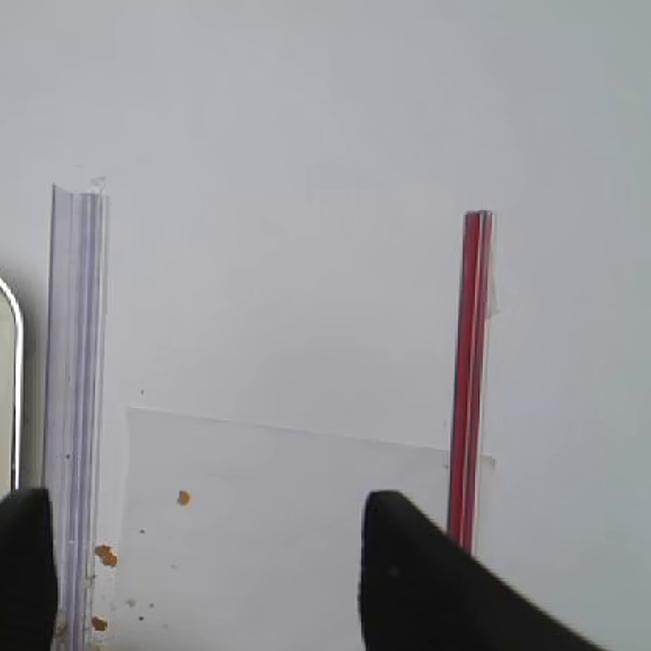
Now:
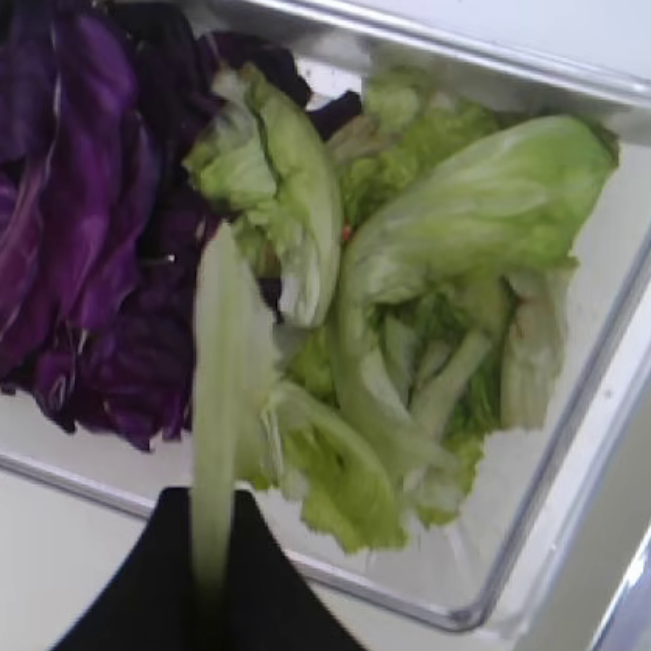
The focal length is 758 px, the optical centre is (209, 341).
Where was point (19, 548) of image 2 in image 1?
out of view
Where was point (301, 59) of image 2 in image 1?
out of view
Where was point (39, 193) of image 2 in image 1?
out of view
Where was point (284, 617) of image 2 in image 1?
on the gripper
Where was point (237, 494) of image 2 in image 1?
on the gripper
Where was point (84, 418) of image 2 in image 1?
out of view
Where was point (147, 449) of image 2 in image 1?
out of view
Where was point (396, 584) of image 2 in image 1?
out of view
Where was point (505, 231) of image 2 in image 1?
out of view
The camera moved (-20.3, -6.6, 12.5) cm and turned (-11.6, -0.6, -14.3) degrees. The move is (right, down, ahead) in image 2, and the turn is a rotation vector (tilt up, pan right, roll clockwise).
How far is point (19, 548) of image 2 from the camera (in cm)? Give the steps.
Match in image 1: out of view, so can't triangulate
Depth ≈ 26.4 cm
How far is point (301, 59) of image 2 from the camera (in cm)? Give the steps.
Match in image 1: out of view, so can't triangulate
Depth ≈ 20.8 cm
